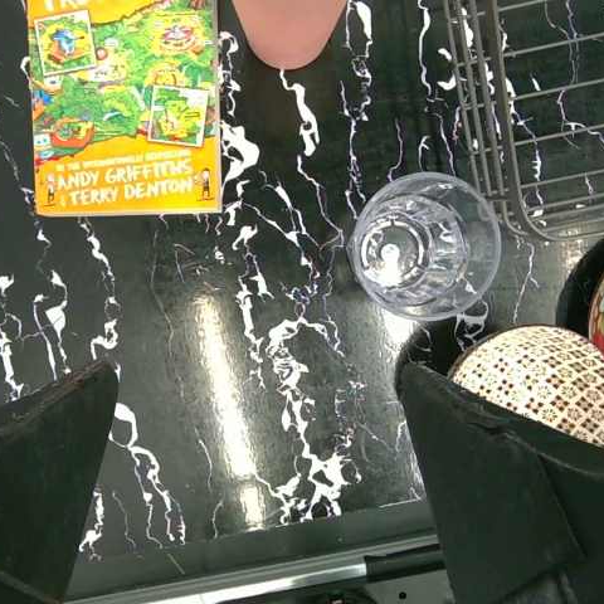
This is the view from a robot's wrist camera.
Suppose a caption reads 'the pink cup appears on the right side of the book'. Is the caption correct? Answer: yes
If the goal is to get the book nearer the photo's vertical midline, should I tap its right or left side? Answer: left
